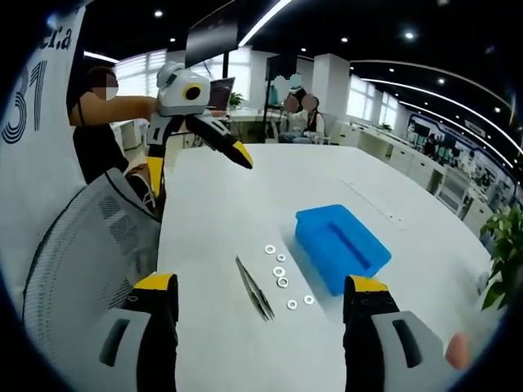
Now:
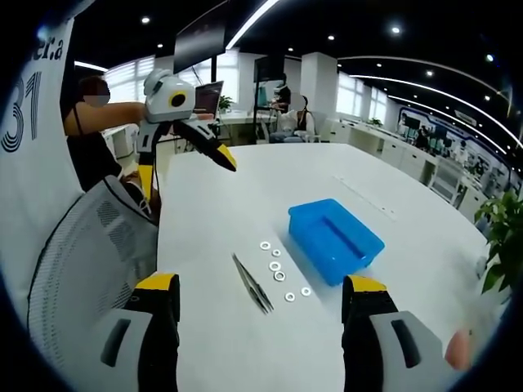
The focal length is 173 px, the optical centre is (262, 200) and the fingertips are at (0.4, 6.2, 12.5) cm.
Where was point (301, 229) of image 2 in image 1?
[307, 234]
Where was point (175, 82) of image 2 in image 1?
[189, 74]
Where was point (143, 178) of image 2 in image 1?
[152, 171]
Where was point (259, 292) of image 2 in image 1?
[261, 298]
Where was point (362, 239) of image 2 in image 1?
[369, 249]
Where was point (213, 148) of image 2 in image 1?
[228, 144]
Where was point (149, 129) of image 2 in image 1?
[161, 122]
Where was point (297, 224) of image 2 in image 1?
[304, 229]
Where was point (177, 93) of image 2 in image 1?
[192, 86]
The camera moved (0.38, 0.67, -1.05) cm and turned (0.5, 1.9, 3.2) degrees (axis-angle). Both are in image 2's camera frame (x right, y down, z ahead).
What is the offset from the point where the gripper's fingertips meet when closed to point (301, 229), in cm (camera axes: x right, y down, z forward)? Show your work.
Match in image 1: (307, 234)
Lens distortion: small
Without the rotation = (307, 234) rotated by (-0.5, -1.9, -3.2) degrees = (303, 233)
Parallax in y = 233 - 229 = 4 px, too small to triangulate
Depth by eye ≈ 30.1 cm
Right of the camera ≈ 6.8 cm
Down from the camera ≈ 5.2 cm
Offset = (right, down, depth) - fingertips = (6.8, 5.2, 30.1) - (0.4, 6.2, 12.5) = (6.4, -1.0, 17.6) cm
Is that point where the fingertips would close? no
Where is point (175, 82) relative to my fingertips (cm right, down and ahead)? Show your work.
Match in image 1: (189, 74)
Lens distortion: too large to triangulate
Depth by eye ≈ 18.1 cm
Right of the camera ≈ -12.5 cm
Down from the camera ≈ -16.9 cm
Offset = (right, down, depth) - fingertips = (-12.5, -16.9, 18.1) - (0.4, 6.2, 12.5) = (-12.9, -23.1, 5.6) cm
Is that point where the fingertips would close? no
